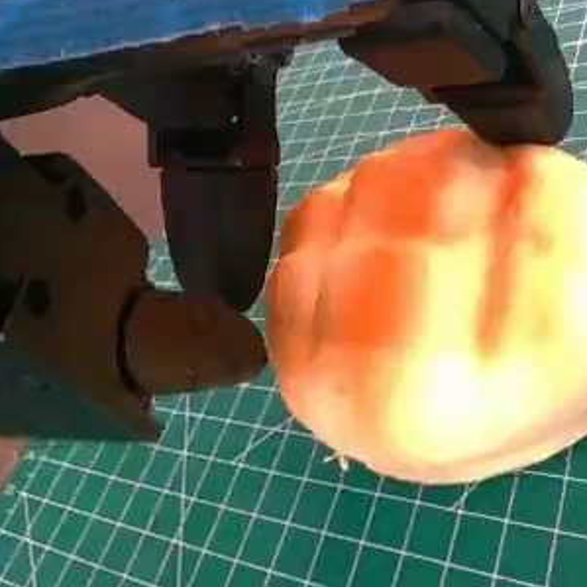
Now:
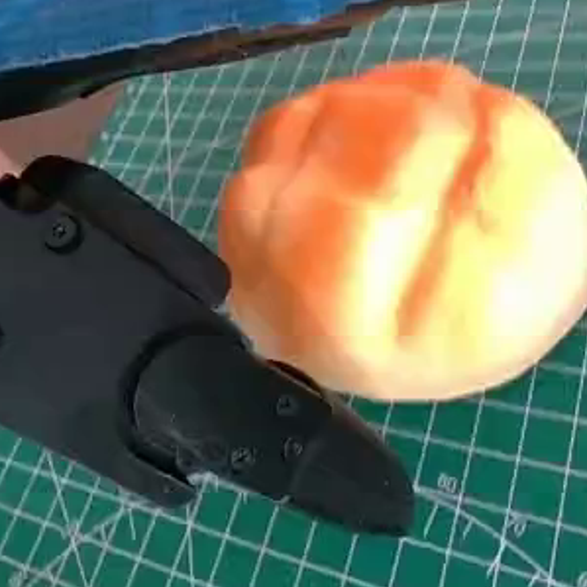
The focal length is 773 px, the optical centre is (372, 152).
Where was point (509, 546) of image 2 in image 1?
out of view
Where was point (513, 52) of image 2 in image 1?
hidden
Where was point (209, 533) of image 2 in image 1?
out of view
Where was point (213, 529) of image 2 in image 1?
out of view
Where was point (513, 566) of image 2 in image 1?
out of view
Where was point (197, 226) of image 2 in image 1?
hidden
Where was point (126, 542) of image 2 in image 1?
out of view
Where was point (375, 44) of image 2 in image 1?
hidden
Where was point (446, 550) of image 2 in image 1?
out of view
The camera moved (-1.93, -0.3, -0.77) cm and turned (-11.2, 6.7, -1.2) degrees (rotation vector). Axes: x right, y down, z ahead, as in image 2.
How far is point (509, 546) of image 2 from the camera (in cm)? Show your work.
In image 1: out of view, so can't triangulate
Depth: about 14.4 cm
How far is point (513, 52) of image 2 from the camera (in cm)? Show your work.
In image 1: hidden, so can't triangulate
Depth: about 21.0 cm
